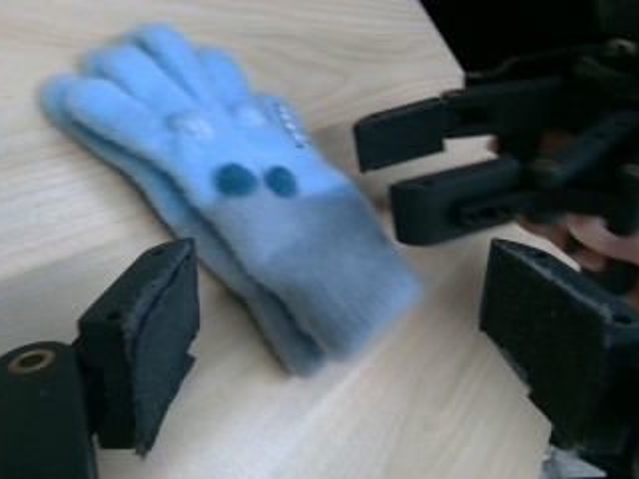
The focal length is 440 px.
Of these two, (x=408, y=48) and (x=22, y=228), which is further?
(x=408, y=48)

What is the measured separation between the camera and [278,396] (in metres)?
0.141

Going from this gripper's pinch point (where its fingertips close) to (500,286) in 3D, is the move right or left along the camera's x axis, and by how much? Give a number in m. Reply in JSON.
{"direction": "right", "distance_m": 0.034}

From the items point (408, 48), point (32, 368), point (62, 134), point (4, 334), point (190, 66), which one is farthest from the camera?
point (408, 48)

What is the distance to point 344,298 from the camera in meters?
0.142

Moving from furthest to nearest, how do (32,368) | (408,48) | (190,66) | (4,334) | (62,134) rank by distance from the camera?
(408,48), (190,66), (62,134), (4,334), (32,368)

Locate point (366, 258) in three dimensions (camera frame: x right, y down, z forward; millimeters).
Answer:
(17, 7, 156)

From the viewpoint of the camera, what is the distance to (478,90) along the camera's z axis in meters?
0.187

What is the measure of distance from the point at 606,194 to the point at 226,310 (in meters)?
0.122

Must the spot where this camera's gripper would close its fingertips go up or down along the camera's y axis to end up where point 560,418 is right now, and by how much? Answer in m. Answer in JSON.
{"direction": "down", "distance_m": 0.024}

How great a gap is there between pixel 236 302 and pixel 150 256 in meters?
0.060

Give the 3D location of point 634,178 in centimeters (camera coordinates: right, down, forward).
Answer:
(8.9, -1.7, 12.5)

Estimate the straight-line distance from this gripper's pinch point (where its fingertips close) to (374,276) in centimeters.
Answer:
4.2

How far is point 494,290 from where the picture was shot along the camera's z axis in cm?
9.8

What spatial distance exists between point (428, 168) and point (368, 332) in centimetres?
17.0

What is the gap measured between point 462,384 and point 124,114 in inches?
7.33

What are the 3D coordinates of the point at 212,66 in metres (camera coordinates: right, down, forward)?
(-0.042, -0.068, 0.168)

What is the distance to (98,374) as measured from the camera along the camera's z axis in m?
0.066

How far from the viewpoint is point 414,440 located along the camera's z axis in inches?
6.86

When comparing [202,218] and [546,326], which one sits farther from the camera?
[202,218]

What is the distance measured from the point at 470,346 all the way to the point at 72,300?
190 mm

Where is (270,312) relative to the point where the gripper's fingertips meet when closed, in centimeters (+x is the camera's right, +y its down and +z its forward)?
(-2.1, 1.6, 2.4)

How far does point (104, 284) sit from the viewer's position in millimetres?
119

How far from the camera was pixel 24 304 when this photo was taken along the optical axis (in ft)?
0.343

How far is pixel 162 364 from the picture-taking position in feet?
0.258

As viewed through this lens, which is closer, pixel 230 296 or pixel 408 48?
pixel 230 296

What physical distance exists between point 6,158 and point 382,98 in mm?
220
